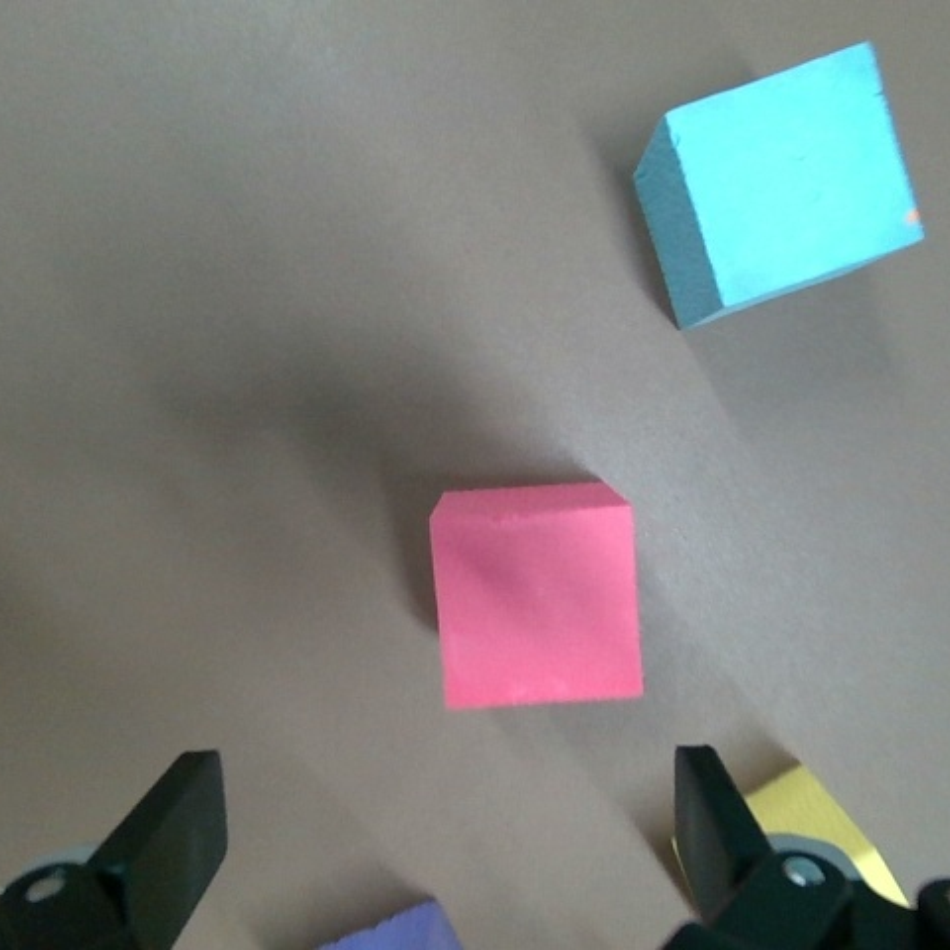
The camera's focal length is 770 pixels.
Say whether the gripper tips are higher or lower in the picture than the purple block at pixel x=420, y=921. Higher
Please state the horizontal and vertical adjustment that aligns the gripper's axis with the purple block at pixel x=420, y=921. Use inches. Left 0.7 inches, then down 4.7 inches
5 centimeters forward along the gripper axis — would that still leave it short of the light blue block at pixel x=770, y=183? Yes
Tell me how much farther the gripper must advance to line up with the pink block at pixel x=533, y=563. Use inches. Roughly 2.5 inches
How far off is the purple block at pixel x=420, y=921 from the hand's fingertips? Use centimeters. Roughly 16.2 centimeters
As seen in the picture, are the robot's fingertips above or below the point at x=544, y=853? Above
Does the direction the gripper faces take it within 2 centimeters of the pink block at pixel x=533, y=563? No
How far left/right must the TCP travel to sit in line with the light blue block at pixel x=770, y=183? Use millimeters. Right 89 millimeters
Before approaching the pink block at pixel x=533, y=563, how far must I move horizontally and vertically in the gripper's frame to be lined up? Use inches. Right 0.8 inches, then up 1.1 inches
